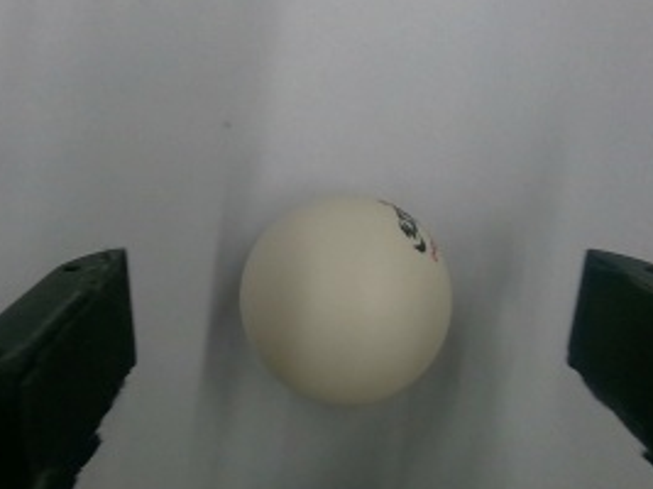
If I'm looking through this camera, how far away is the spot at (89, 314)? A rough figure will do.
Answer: Approximately 3 inches
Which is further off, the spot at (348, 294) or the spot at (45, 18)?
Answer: The spot at (45, 18)
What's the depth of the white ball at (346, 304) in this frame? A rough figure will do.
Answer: Approximately 3 inches
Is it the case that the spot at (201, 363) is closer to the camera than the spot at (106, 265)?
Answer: No
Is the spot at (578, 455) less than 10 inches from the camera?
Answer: Yes
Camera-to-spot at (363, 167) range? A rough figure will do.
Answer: Approximately 5 inches
